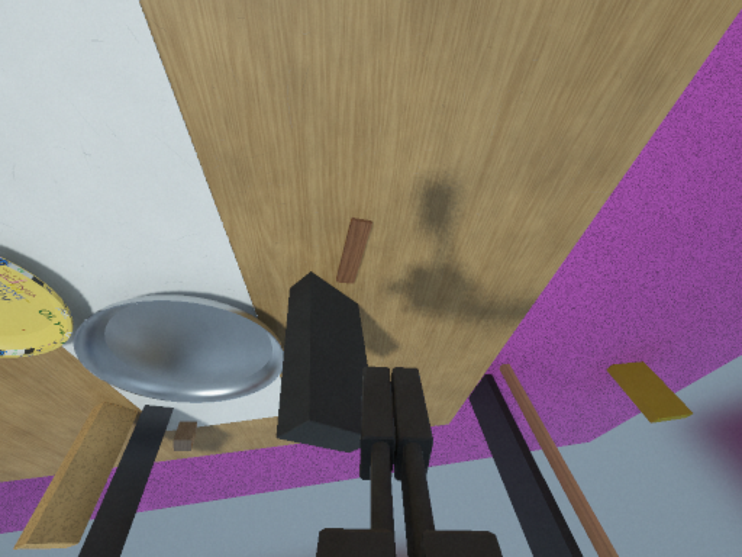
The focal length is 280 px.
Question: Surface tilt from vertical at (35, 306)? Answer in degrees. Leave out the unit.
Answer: 90

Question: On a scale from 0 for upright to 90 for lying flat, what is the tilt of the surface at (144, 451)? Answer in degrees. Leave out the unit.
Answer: 0

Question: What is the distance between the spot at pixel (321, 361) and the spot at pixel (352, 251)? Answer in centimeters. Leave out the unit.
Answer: 11.7

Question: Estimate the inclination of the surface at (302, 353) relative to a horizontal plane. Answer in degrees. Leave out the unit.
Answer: 90

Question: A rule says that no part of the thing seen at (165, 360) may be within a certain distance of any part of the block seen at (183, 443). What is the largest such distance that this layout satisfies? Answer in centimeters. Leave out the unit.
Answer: 12.8

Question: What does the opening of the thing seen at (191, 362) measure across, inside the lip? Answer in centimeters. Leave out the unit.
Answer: 21.9

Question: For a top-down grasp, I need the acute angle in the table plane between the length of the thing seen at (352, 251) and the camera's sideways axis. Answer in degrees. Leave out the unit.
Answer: 75

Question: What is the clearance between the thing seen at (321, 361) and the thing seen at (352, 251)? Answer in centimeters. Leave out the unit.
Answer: 1.0

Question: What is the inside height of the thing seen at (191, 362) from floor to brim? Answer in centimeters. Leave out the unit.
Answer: 2.0

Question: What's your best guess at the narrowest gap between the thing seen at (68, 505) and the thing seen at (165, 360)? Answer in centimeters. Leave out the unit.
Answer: 9.8

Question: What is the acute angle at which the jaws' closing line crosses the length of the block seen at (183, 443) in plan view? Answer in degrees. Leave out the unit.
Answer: 68

